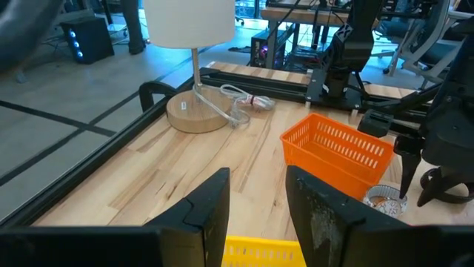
1. To aim at the yellow plastic tray at x=258, y=251, must I shift up or down in what my camera sees?
down
2. How far forward of the tool tip is the yellow plastic tray at x=258, y=251, along the tool axis? I need it in cm.
9.8
